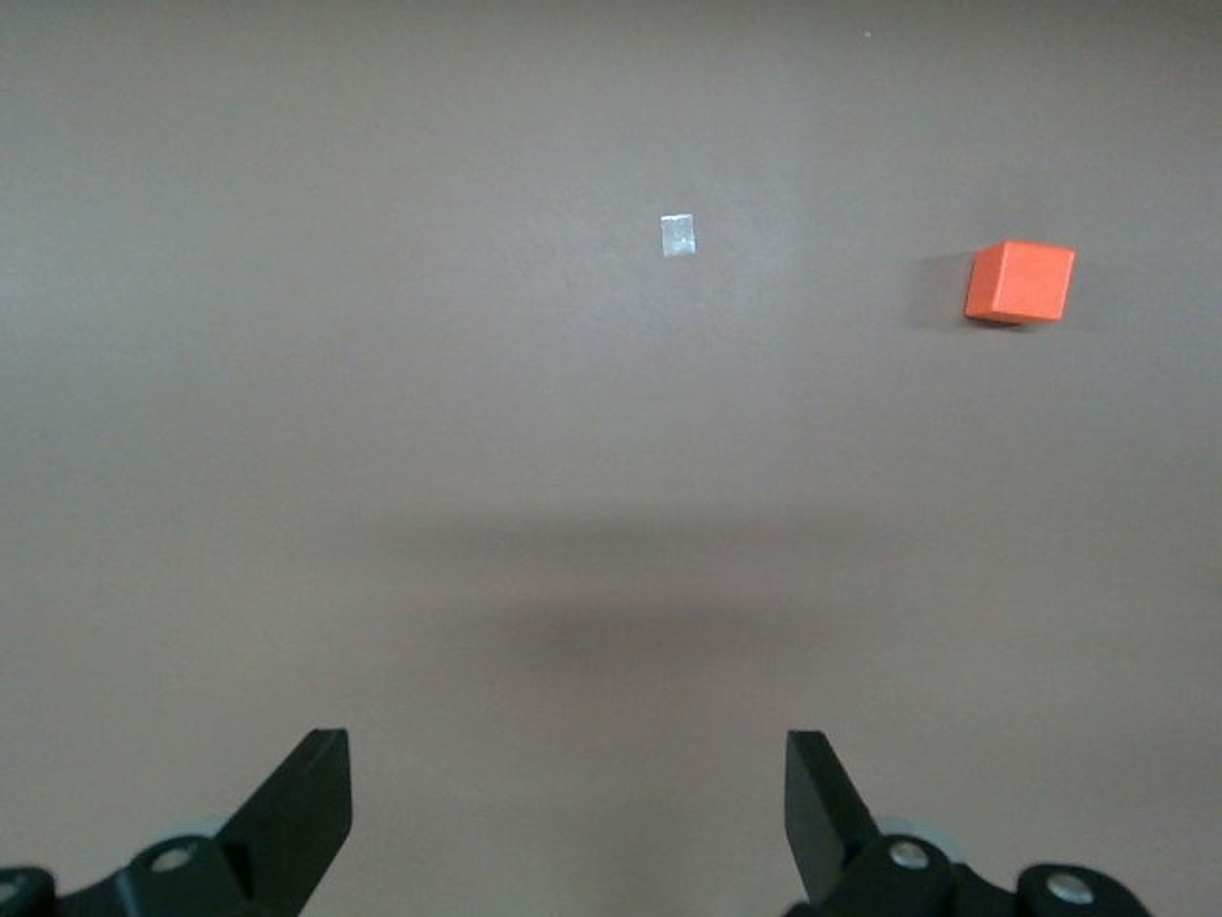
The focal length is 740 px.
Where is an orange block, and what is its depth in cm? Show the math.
Location: (1020, 277)
Edge pixels: (1014, 322), (1026, 241)
Span in the image = sqrt((1026 - 1014)**2 + (322 - 241)**2) = 82 px
Real span ~ 5.5 cm
Distance = focal length * real span / span in the image = 740 * 5.5 / 82 = 49.6 cm
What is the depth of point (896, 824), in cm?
62.7
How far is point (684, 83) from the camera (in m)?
0.541
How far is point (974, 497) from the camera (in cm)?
58.2
